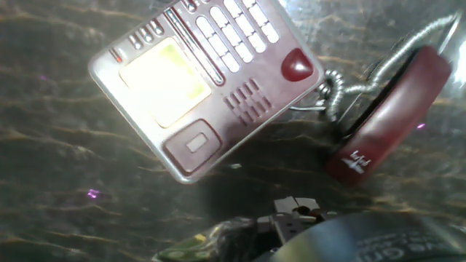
The arm nudges the dark red handset directly toward the yellowish display. In which image direction does the dark red handset move, right or left? -> left
Starting at the dark red handset in the picture, which horizontal direction leads toward the yellowish display, right or left? -> left
